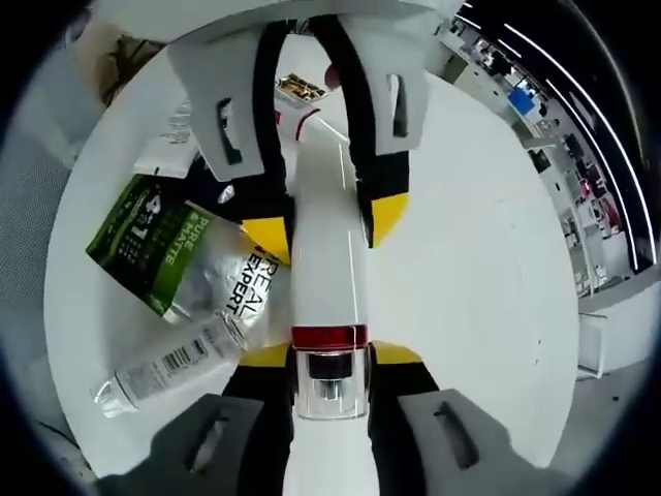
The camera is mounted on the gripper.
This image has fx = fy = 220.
depth to the round white table at (465, 258): 0.186 m
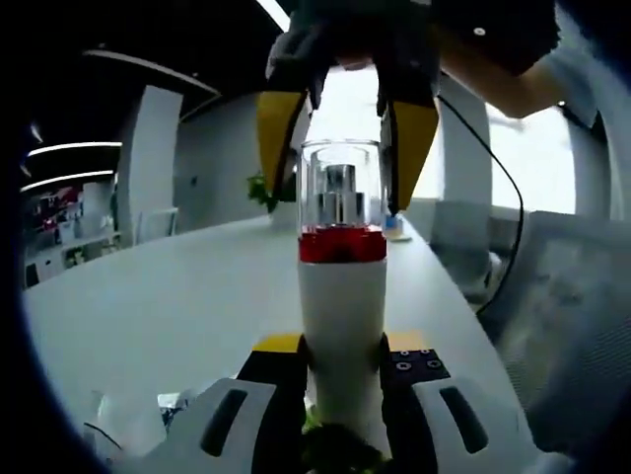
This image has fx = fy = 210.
depth to the tall white pump bottle at (342, 326): 0.085 m
